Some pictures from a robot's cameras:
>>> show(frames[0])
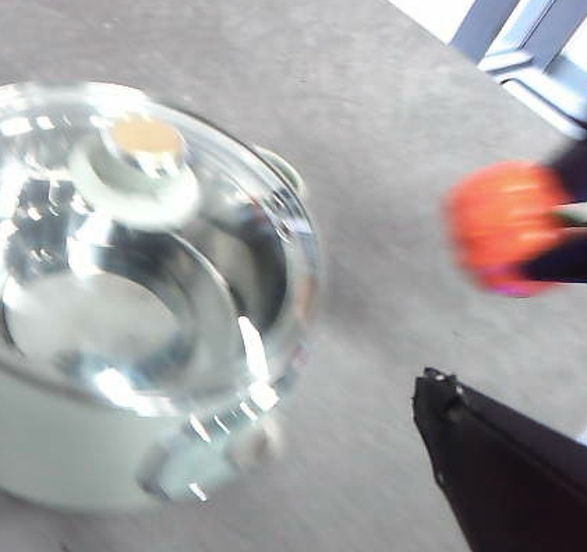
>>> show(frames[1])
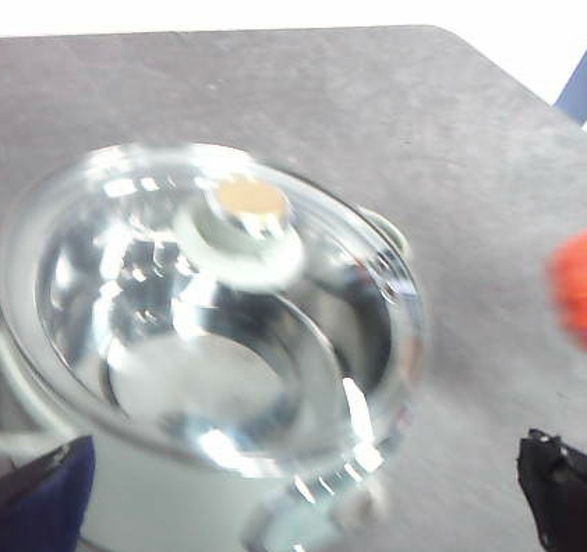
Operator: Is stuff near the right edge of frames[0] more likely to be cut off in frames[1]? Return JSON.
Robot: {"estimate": "yes"}
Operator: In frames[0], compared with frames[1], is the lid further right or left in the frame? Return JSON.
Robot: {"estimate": "left"}
